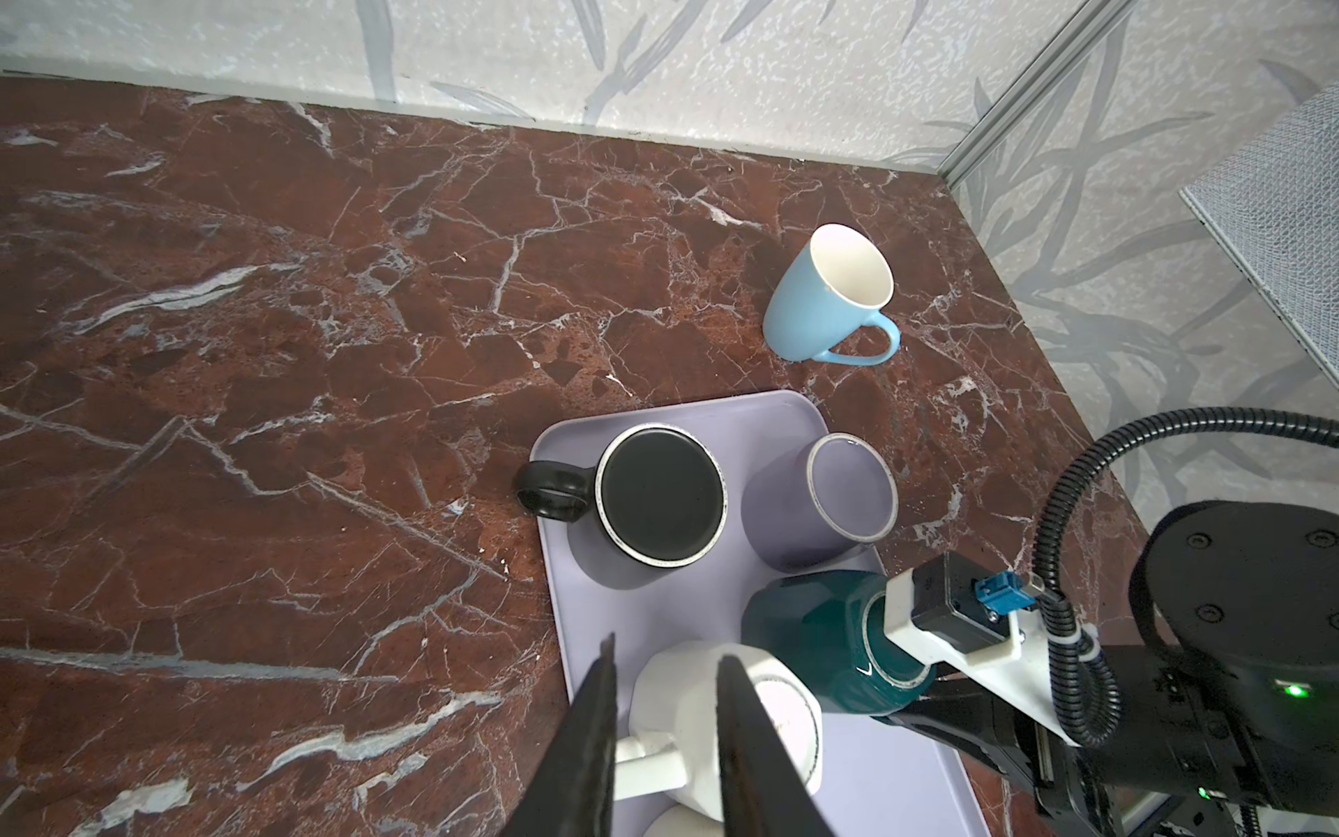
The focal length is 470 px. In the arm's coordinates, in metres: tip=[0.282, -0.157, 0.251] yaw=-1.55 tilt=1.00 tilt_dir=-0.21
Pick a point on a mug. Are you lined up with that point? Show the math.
Mug: at (667, 759)
Spot straight below the gripper: (539, 683)
Gap right in the image ≈ 0.056 m
Gap up in the image ≈ -0.031 m
Image right, in the arm's axes = (cos(yaw), sin(yaw)) = (cos(-1.55), sin(-1.55)) = (0.021, -1.000)
Image up, in the arm's axes = (-sin(yaw), cos(yaw)) = (1.000, 0.021)
Move = gap right × image right + gap up × image up = 0.056 × (0.021, -1.000) + (-0.031) × (1.000, 0.021) = (-0.030, -0.057) m
Goal = tip + move = (0.282, -0.157) + (-0.030, -0.057) = (0.252, -0.214) m
Distance to move = √((-0.030)² + (-0.057)²) = 0.064 m
Lined up (within 0.02 m)? 0.064 ≥ 0.02, so no
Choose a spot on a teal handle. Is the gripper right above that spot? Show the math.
Teal handle: at (876, 321)
Spot straight below the gripper: (539, 683)
Gap right in the image ≈ 0.239 m
Gap up in the image ≈ 0.253 m
Image right, in the arm's axes = (cos(yaw), sin(yaw)) = (cos(-1.55), sin(-1.55)) = (0.021, -1.000)
Image up, in the arm's axes = (-sin(yaw), cos(yaw)) = (1.000, 0.021)
Move = gap right × image right + gap up × image up = 0.239 × (0.021, -1.000) + 0.253 × (1.000, 0.021) = (0.258, -0.234) m
Goal = tip + move = (0.282, -0.157) + (0.258, -0.234) = (0.540, -0.391) m
Distance to move = √(0.258² + (-0.234)²) = 0.348 m
Lined up (within 0.02 m)? 0.348 ≥ 0.02, so no
